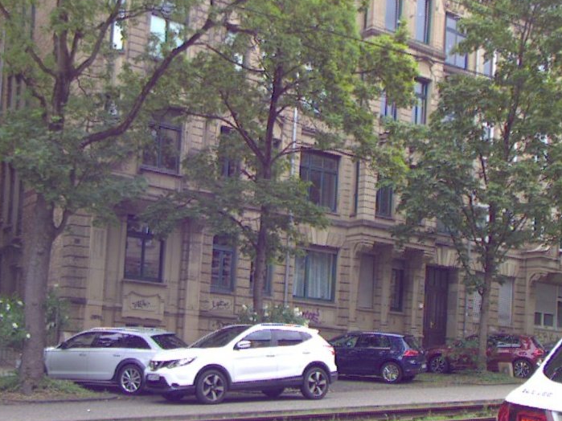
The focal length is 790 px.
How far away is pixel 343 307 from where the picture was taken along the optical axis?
98.6 ft

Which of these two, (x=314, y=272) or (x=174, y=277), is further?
(x=314, y=272)

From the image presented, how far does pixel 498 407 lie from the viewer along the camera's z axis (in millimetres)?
2944

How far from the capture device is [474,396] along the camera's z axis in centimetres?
306

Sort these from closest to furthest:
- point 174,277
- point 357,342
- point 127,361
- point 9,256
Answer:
1. point 127,361
2. point 357,342
3. point 174,277
4. point 9,256

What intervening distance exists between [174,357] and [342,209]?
1560 cm

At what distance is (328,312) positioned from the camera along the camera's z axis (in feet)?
97.7

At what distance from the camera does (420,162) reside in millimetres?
25826

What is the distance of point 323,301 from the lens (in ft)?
97.6

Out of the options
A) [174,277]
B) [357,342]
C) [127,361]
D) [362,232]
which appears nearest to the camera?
[127,361]

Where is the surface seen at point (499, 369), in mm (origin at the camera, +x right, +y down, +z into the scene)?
(800, 570, 2995)

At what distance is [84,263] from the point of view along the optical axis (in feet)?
78.2

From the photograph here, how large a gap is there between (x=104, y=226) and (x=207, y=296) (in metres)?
4.47

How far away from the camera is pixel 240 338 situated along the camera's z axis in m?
16.3

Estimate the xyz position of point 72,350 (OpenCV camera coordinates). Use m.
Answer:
(-5.02, 3.21, 18.42)

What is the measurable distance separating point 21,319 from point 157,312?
884 centimetres

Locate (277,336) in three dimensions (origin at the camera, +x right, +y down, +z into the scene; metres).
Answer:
(-0.09, 2.60, 17.00)

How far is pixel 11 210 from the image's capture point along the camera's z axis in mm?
28518

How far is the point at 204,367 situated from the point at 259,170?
6.76 m

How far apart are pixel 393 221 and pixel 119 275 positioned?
9.47 metres

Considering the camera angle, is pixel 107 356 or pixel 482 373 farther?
pixel 107 356

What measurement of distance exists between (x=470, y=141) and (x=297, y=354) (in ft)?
37.4

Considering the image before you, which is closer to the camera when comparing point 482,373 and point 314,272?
point 482,373
